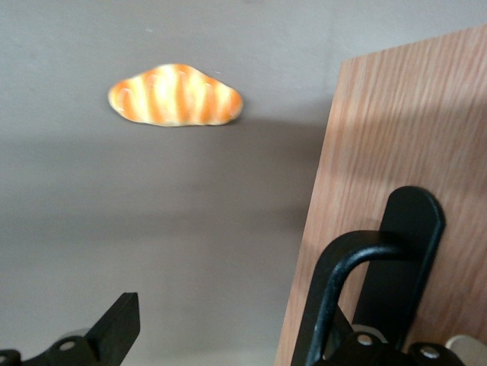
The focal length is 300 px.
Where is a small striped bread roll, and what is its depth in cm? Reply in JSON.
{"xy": [175, 96], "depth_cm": 29.5}
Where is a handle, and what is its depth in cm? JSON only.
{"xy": [329, 272], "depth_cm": 12.1}
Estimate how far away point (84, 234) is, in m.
0.356
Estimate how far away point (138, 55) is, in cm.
31.1
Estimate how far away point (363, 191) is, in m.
0.162
